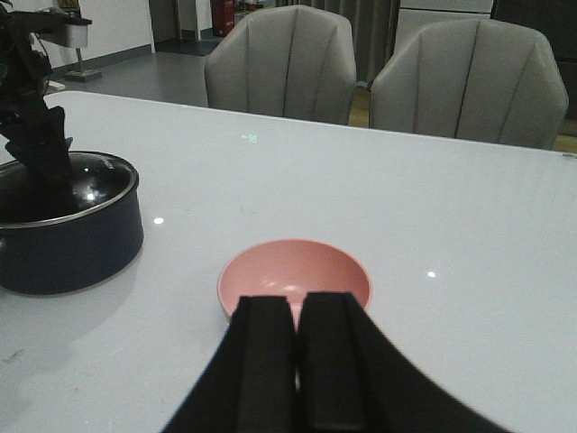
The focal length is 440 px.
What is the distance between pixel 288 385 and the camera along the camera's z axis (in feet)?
0.266

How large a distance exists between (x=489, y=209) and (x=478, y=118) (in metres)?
0.670

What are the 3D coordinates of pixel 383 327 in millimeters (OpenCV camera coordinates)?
(92, 114, 418)

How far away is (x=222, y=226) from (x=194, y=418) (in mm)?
502

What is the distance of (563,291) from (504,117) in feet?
2.648

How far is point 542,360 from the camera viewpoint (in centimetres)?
39.0

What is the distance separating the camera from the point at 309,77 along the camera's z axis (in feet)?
4.422

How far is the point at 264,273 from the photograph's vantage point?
428 millimetres

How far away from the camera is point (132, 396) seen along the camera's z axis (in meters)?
0.352

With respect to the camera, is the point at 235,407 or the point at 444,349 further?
the point at 444,349

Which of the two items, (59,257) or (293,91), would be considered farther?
(293,91)

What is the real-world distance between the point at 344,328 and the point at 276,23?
1398mm

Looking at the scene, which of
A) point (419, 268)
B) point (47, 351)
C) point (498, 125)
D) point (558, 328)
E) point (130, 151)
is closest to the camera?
point (47, 351)

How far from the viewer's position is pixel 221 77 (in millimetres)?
1363

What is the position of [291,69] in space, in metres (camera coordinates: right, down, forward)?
(0.018, -0.425, 1.387)

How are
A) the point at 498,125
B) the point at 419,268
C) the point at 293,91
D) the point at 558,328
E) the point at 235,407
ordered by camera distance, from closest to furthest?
1. the point at 235,407
2. the point at 558,328
3. the point at 419,268
4. the point at 498,125
5. the point at 293,91

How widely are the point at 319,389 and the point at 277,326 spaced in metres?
0.020

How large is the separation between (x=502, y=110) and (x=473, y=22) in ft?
0.835

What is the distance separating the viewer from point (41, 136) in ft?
1.388

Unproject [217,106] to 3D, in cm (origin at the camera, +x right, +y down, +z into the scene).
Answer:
(-21.4, -31.2, 139.8)

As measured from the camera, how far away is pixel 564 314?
1.448 feet

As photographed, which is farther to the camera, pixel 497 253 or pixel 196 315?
pixel 497 253

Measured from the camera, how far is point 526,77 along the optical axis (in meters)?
1.109
